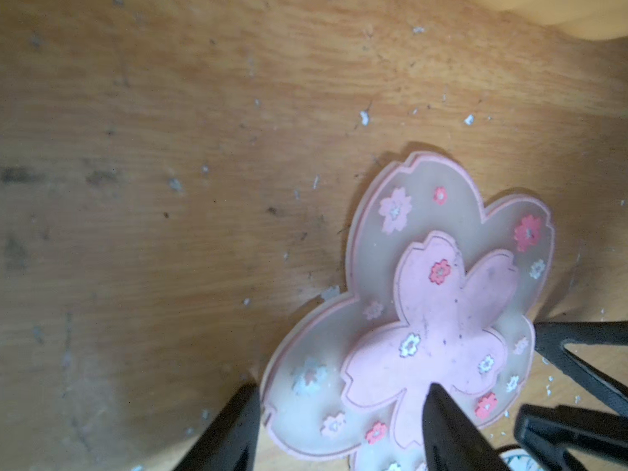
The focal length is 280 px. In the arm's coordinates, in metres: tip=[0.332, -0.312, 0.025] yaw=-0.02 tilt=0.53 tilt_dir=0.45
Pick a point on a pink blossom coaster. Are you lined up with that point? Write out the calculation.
Pink blossom coaster: at (448, 262)
Going straight down, the gripper lands at: (318, 376)
Offset right in the image ~ 0.057 m
Offset up in the image ~ 0.033 m
Image right, in the arm's axes = (cos(yaw), sin(yaw)) = (cos(-0.02), sin(-0.02)) = (1.000, -0.020)
Image up, in the arm's axes = (-sin(yaw), cos(yaw)) = (0.020, 1.000)
Move = offset right * image right + offset up * image up = 0.057 * (1.000, -0.020) + 0.033 * (0.020, 1.000) = (0.058, 0.032) m
New position = tip + move = (0.332, -0.312) + (0.058, 0.032) = (0.390, -0.280) m
Distance to move = sqrt(0.058**2 + 0.032**2) = 0.066 m
Lined up (within 0.02 m)? 0.066 >= 0.02, so no
